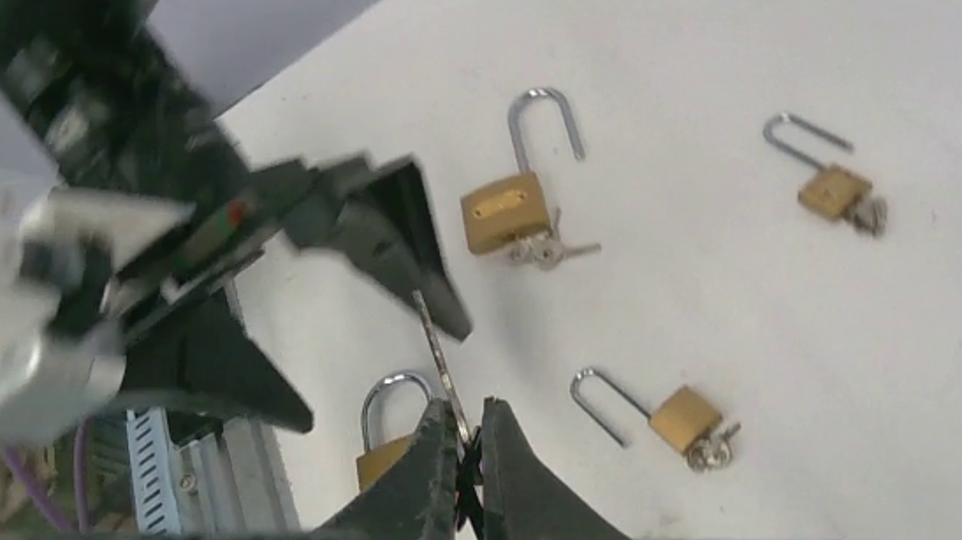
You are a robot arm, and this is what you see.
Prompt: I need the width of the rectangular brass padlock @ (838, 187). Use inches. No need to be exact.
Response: 1

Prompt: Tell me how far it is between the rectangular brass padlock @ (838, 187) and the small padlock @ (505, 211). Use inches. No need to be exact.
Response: 8

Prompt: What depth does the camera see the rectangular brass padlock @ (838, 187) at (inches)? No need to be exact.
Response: 15

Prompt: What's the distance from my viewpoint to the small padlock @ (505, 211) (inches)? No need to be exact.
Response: 18

